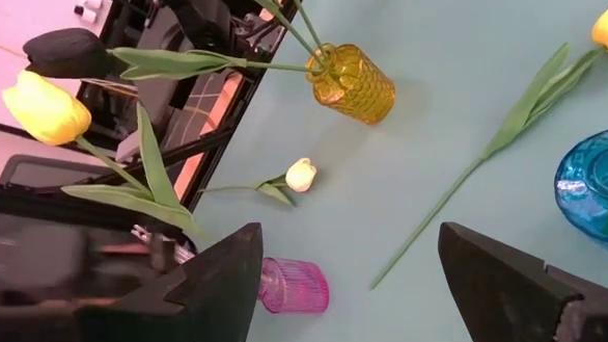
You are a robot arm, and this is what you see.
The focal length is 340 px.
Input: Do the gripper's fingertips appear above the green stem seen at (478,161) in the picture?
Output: no
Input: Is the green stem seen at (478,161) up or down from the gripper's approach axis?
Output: down
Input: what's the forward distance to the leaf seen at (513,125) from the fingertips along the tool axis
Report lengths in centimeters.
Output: 19.8 centimeters
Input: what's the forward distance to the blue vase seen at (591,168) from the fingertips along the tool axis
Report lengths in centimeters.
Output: 5.7 centimeters
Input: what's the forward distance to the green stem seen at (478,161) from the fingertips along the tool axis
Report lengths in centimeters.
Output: 20.2 centimeters
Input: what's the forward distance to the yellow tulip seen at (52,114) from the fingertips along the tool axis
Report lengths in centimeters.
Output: 12.4 centimeters
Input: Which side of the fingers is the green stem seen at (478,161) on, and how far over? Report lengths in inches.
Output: 5.1 inches right
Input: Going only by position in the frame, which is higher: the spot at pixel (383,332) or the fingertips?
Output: the fingertips
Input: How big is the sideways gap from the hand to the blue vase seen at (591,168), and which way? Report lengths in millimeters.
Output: 117 millimeters right
